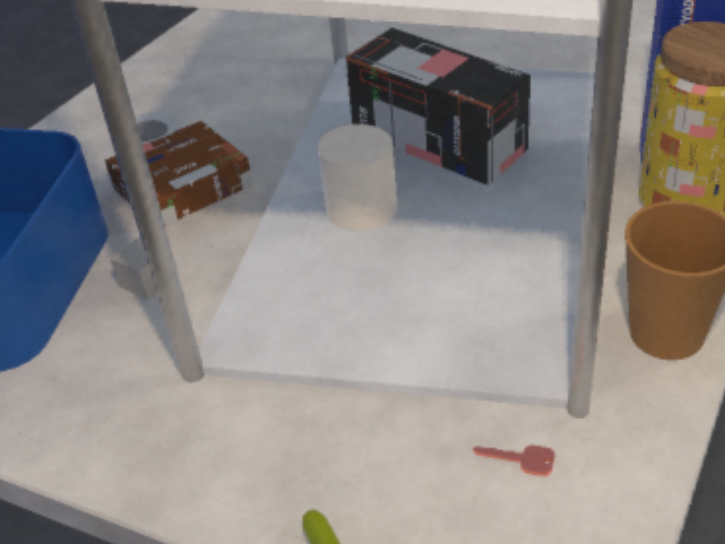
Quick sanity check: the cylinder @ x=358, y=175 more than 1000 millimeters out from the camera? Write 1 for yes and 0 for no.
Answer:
0
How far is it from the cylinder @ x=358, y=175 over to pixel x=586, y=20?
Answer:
The distance separating the cylinder @ x=358, y=175 and pixel x=586, y=20 is roughly 312 millimeters.
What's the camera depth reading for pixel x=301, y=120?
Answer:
Pixel x=301, y=120 is at a depth of 912 millimeters.
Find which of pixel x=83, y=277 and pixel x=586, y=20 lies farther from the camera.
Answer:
Measured from the camera, the farther of pixel x=83, y=277 and pixel x=586, y=20 is pixel x=83, y=277.
